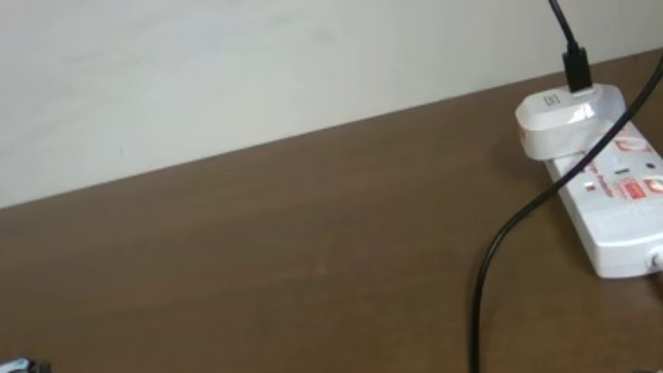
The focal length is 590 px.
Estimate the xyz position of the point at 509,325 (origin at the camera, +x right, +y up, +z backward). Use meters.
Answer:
(0.099, -0.077, -0.326)

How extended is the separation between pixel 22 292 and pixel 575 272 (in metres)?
0.462

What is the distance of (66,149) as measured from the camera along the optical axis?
67.7cm

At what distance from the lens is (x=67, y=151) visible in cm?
67.8

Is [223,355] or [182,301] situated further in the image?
[182,301]

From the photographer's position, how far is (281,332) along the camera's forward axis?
1.240ft

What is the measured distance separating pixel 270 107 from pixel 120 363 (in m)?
0.320

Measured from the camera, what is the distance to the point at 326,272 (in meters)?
0.418

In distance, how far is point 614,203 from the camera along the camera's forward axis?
0.348m

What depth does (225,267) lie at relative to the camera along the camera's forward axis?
46.5 cm

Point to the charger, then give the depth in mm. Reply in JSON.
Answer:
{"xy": [567, 120], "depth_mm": 397}

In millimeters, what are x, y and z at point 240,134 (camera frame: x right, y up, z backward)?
(-100, 57, -650)

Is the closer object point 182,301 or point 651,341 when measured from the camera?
point 651,341

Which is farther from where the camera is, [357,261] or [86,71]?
[86,71]

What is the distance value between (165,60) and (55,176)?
8.37 inches

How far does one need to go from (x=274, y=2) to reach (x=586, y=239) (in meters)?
0.375

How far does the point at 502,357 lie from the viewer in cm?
30.9

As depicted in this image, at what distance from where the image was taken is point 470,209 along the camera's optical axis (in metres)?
0.433
